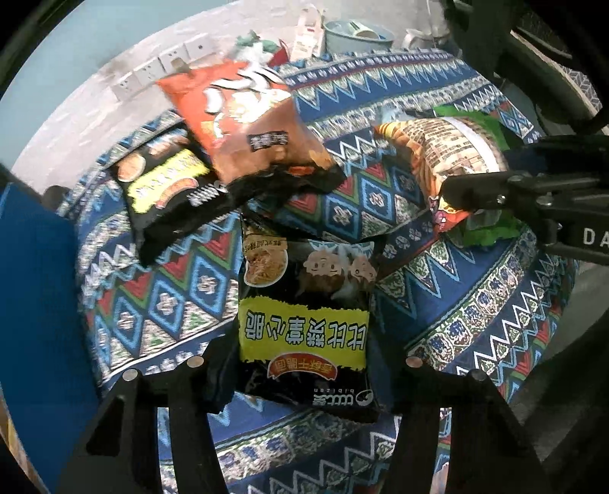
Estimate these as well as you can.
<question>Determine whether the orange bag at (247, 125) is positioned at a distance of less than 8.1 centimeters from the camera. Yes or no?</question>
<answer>no</answer>
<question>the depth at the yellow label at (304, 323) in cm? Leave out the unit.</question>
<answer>10.1</answer>
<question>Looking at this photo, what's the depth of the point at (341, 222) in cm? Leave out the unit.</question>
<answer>17.2</answer>
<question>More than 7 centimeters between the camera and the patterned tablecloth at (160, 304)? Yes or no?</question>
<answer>yes</answer>
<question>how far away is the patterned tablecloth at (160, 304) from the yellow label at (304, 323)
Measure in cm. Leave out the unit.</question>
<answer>10.9</answer>
